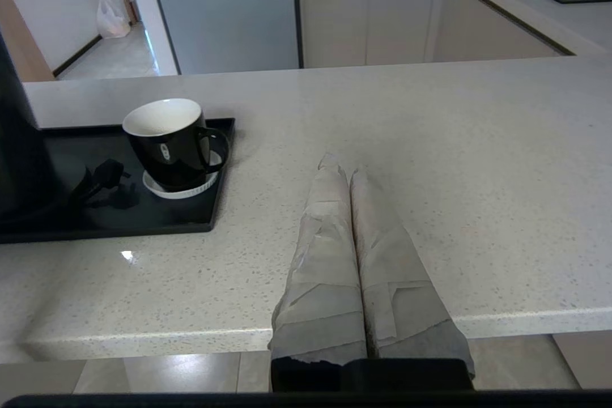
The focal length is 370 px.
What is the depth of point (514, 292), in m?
0.341
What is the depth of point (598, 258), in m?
0.366
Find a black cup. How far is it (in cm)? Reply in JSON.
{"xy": [170, 135], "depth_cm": 39.5}
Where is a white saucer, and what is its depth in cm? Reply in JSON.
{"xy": [149, 183], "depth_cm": 44.9}
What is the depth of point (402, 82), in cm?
65.5
